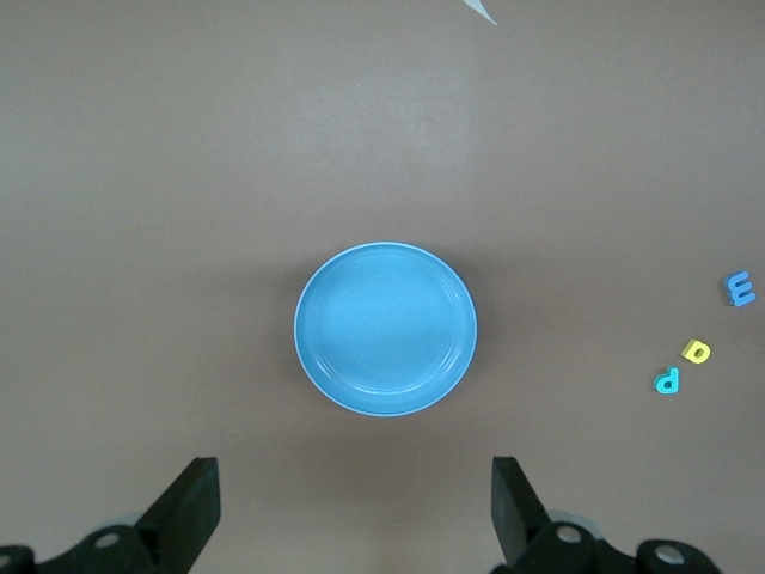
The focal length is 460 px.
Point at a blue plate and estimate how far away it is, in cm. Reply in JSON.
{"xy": [386, 325], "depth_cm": 51.7}
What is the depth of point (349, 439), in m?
0.56
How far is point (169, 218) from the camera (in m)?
0.50
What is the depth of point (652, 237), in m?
0.50
